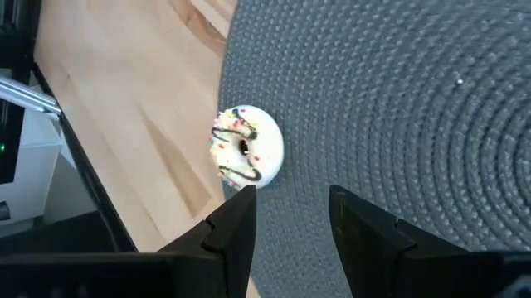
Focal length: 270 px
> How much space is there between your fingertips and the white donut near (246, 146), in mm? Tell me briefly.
The straight-line distance between the gripper tips and the white donut near (246, 146) is 75 mm.
